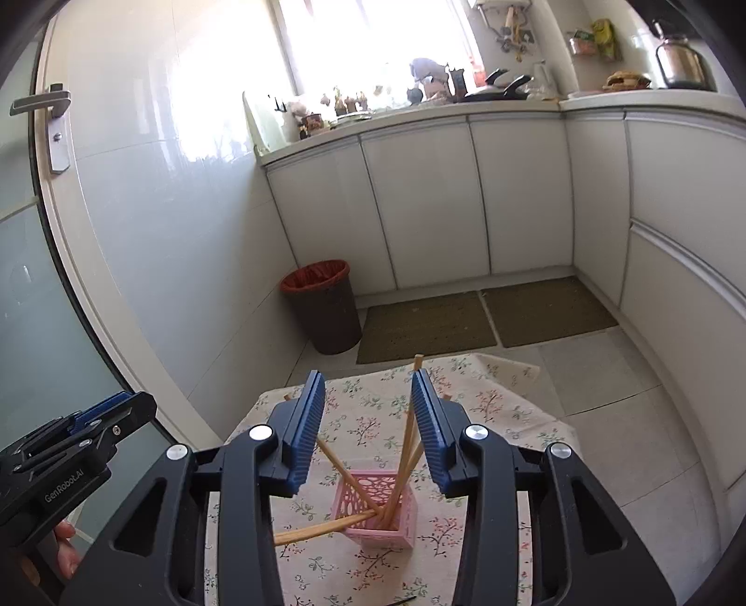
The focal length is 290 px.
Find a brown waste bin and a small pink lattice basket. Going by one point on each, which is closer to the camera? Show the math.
Brown waste bin: at (320, 295), depth: about 95.1 cm
Small pink lattice basket: at (376, 482), depth: about 28.1 cm
Depths: 28.1 < 95.1
Closer to the camera: small pink lattice basket
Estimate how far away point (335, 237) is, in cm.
113.3
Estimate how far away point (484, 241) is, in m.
1.055
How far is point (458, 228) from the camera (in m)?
1.045
